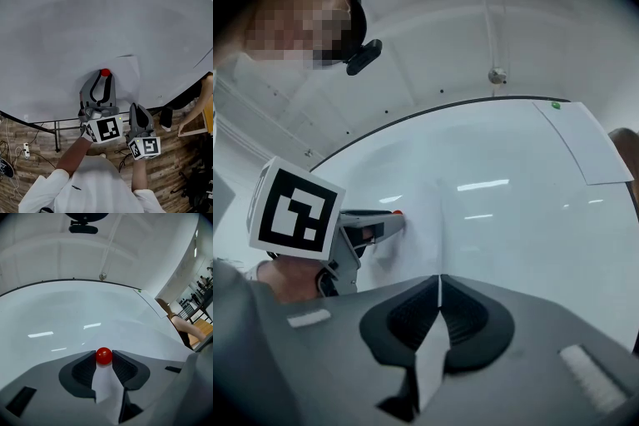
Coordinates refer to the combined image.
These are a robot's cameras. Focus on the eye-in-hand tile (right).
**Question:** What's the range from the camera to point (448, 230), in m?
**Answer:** 0.195 metres

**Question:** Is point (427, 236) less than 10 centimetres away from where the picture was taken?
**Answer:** no

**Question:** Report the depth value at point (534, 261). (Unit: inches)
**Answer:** 5.3 inches

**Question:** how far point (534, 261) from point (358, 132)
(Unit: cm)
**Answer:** 309.8 centimetres

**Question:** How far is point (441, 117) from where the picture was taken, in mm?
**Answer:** 298 millimetres

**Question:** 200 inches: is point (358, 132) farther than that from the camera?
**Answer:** no

